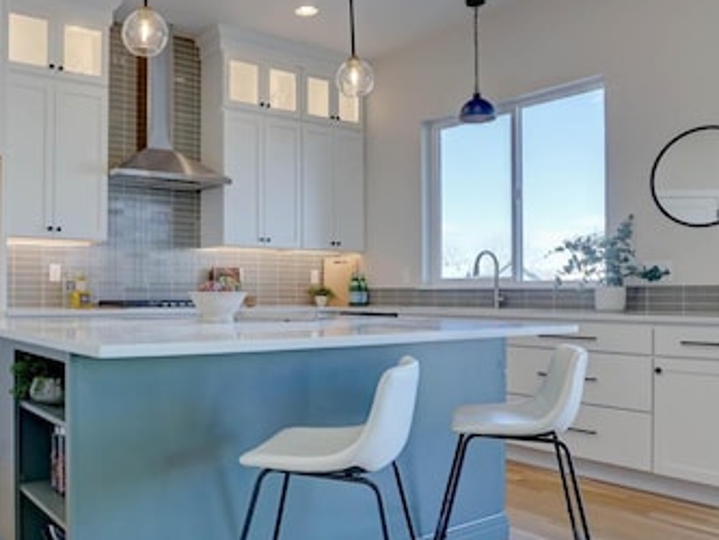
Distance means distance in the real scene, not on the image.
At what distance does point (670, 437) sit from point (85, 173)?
3.64m

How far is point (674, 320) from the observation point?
3.74 meters

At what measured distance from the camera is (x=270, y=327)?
2.33 meters

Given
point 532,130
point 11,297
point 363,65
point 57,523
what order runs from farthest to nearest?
point 532,130, point 11,297, point 363,65, point 57,523

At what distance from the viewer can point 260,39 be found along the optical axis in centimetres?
542

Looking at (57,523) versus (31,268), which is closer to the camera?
(57,523)

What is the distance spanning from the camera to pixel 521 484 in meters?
3.89

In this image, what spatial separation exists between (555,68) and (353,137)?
1.73 m

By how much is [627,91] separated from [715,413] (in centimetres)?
195

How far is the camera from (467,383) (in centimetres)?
288

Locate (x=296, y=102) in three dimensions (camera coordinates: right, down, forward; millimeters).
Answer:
(-520, -1304, 5717)

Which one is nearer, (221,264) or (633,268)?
(633,268)

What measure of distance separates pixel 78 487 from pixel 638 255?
11.8 feet

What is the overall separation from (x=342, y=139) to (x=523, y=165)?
60.7 inches

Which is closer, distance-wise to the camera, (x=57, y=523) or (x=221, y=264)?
(x=57, y=523)

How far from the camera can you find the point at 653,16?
4.48 m

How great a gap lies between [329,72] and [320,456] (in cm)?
475

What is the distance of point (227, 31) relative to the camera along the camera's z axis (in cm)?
522

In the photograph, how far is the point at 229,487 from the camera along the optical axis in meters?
2.07

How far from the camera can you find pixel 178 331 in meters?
1.97

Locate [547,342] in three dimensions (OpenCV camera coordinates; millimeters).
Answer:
(1044, 426, 4330)

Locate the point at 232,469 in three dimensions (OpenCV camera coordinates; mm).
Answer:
(-386, 602, 2090)

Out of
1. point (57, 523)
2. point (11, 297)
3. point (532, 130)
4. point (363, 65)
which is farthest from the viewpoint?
point (532, 130)
